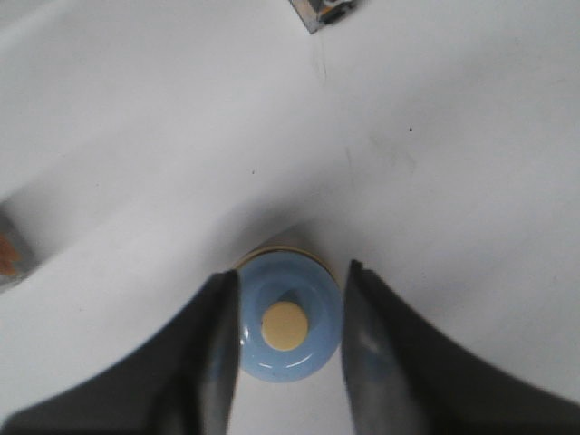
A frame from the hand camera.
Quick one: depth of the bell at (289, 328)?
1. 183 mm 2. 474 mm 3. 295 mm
1
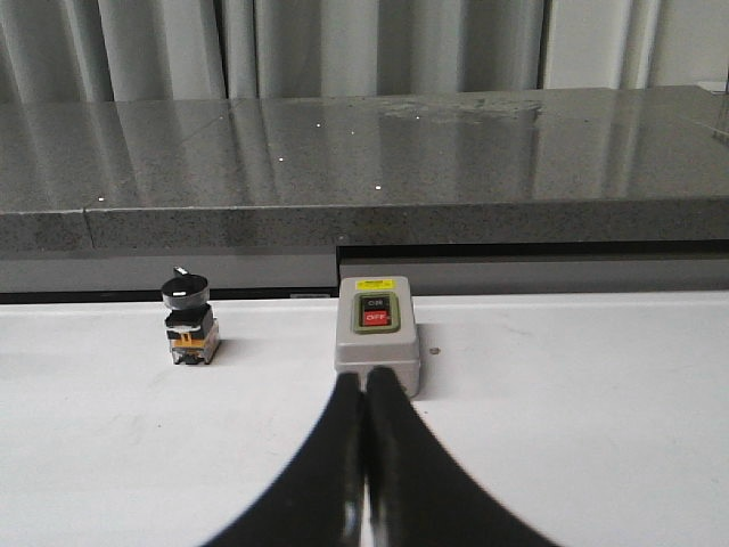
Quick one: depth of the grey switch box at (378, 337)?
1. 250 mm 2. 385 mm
2
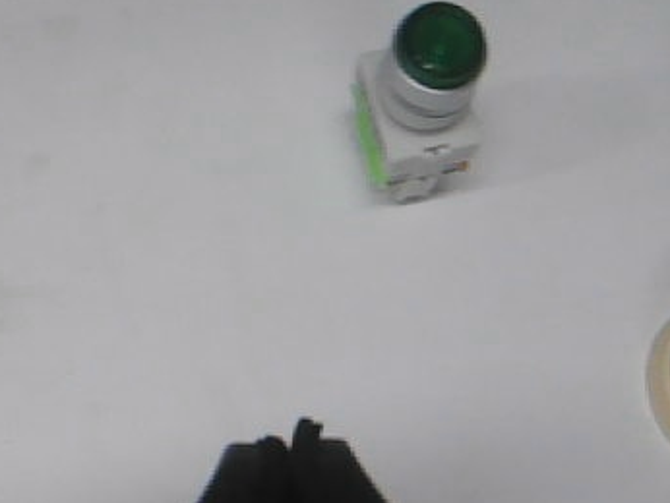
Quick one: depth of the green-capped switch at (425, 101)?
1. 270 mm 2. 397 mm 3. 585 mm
1
